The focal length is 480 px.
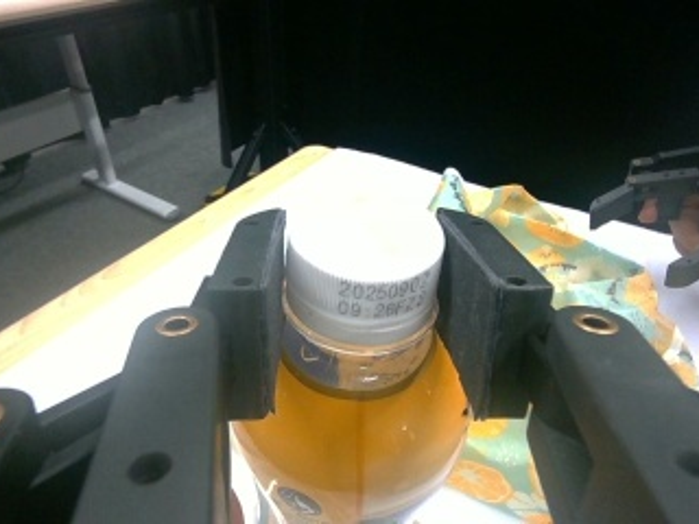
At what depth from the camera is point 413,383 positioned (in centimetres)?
9.8

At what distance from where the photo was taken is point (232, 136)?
1568mm

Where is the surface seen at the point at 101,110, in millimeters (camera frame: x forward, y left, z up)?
(2169, 1165, 713)

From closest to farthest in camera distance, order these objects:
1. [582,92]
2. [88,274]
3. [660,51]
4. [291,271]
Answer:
[291,271]
[660,51]
[582,92]
[88,274]

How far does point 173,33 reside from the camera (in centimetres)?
230.2

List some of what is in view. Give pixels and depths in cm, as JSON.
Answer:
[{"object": "white cap", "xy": [368, 263], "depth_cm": 8.6}, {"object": "bottle", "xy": [354, 435], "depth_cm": 9.4}]

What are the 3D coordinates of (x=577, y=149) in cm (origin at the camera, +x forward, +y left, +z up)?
(117.8, -55.7, 27.5)

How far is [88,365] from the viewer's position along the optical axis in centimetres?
36.5

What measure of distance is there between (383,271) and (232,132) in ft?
5.201

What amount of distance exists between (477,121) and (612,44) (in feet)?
1.143

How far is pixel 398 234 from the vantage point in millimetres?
93

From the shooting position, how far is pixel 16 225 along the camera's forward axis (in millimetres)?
1612

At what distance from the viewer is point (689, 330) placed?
429 mm

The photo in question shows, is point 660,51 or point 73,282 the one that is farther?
point 73,282

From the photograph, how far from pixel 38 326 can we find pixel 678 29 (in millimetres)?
1198

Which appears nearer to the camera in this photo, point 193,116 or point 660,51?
point 660,51

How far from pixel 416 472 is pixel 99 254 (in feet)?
5.368

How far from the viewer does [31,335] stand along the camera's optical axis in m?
0.399
